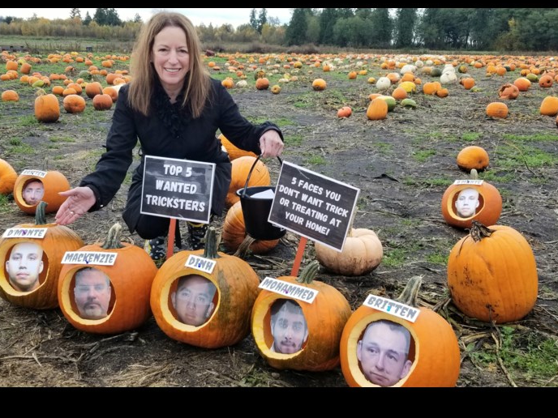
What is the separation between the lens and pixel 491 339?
121 inches

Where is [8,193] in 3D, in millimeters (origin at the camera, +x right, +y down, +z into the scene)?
(-2951, -173, 5571)

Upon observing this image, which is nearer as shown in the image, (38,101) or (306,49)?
(38,101)

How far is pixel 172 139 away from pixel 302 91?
479 inches

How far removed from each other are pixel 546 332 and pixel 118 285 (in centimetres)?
252

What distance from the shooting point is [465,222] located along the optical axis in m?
4.62

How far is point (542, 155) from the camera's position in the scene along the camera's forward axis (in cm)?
738

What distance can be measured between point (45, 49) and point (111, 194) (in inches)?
1027

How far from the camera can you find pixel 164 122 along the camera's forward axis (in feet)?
11.7

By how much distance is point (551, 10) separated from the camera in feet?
152

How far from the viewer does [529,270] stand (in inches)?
123

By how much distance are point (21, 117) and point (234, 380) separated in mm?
9013

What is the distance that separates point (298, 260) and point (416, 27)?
63494mm

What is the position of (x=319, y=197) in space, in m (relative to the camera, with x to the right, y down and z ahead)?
(0.23, -0.07, 2.86)

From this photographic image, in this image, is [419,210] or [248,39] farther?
[248,39]

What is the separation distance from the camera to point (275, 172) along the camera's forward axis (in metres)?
6.73

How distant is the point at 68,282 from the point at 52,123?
24.6 feet

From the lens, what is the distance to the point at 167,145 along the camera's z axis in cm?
359

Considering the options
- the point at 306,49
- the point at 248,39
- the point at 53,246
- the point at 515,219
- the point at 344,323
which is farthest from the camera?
the point at 248,39

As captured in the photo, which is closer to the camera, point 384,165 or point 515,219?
point 515,219

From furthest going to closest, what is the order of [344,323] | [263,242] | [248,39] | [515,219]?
[248,39] → [515,219] → [263,242] → [344,323]

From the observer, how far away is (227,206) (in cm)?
512

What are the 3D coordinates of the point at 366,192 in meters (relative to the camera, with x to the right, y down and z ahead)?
(0.99, -0.19, 5.89)
